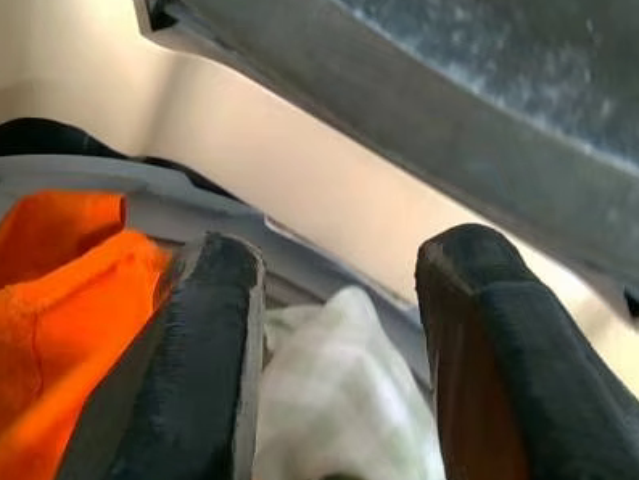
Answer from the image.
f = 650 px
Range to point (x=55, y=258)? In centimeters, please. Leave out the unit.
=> 32.2
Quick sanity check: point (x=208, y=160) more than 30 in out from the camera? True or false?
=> false
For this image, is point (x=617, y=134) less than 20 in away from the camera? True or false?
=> true
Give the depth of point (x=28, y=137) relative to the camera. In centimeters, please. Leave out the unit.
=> 35.9
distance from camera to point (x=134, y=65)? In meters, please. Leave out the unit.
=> 0.335
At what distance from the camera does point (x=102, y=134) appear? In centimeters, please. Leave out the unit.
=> 35.4
